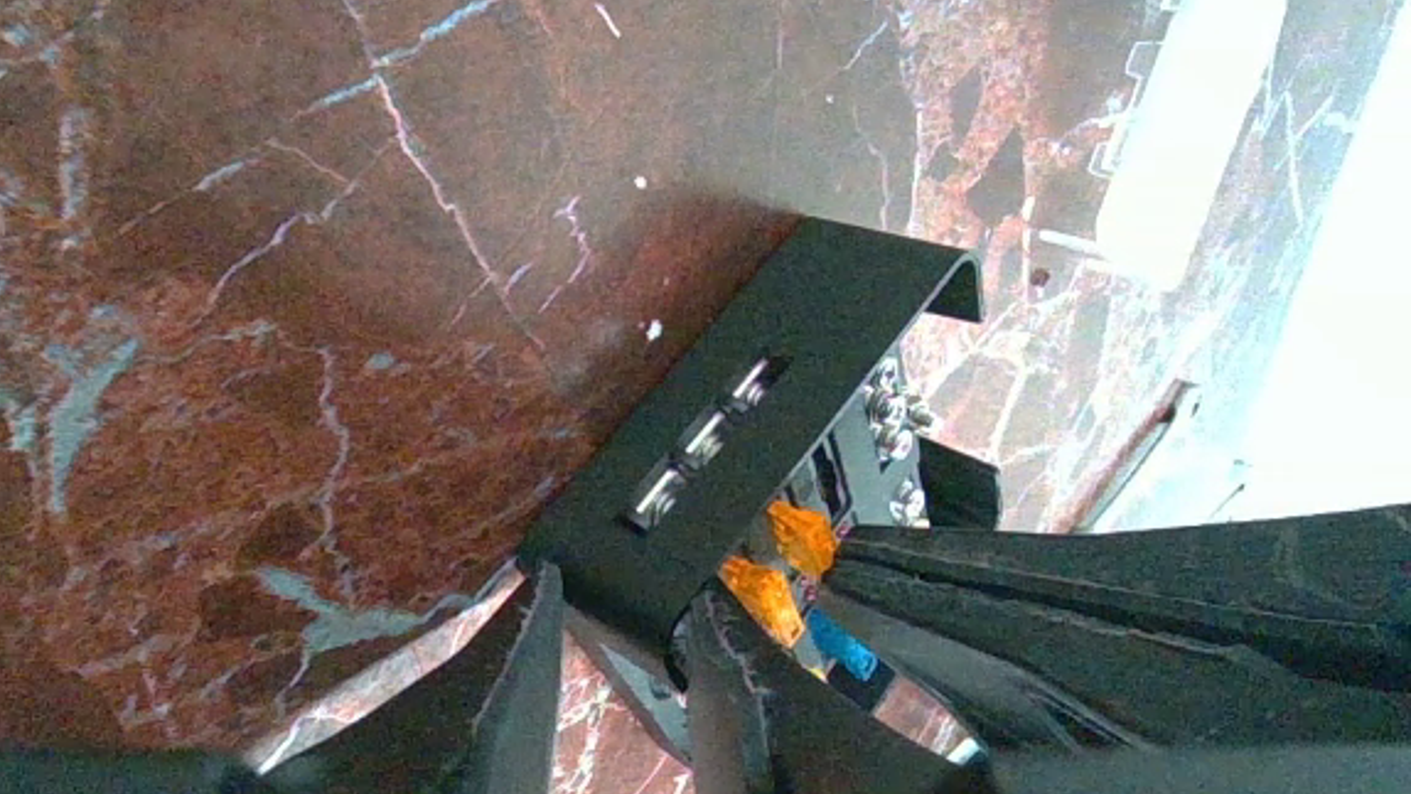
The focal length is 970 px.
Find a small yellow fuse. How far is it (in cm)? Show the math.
Location: (807, 542)
Opposite edges: (791, 505), (822, 577)
Apparent size = √((822 − 791)² + (577 − 505)²) = 78 px
True size ≈ 1.3 cm
Depth = focal length × true size ÷ apparent size = 970 × 1.3 ÷ 78 = 16.2 cm
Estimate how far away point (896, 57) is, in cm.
17.9
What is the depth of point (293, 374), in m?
0.11
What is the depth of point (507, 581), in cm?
15.3
